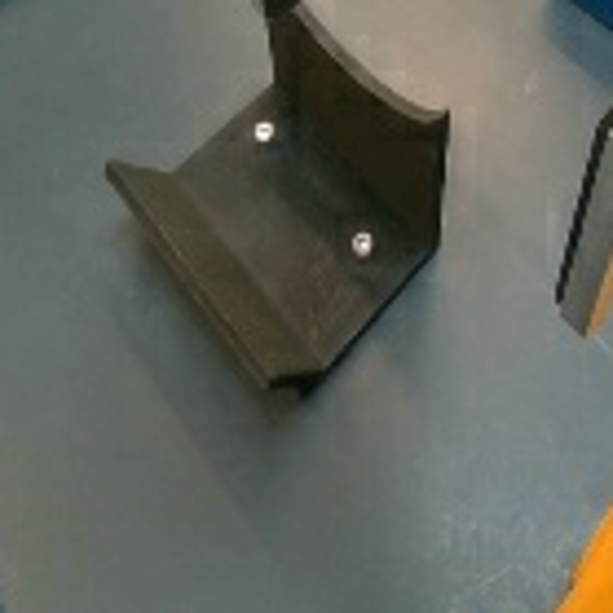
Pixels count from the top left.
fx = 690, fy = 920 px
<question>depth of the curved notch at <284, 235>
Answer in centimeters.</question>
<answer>34.4 centimeters from the camera.</answer>
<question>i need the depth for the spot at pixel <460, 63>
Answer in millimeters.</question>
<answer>I'd estimate 387 millimeters.</answer>
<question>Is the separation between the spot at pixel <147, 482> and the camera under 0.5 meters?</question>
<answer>Yes.</answer>
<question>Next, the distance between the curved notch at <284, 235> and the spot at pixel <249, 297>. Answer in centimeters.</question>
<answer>Looks like 3.7 centimeters.</answer>
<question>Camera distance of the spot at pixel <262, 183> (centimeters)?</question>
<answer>Approximately 35.8 centimeters.</answer>
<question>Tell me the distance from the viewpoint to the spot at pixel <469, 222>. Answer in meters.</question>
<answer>About 0.344 meters from the camera.</answer>
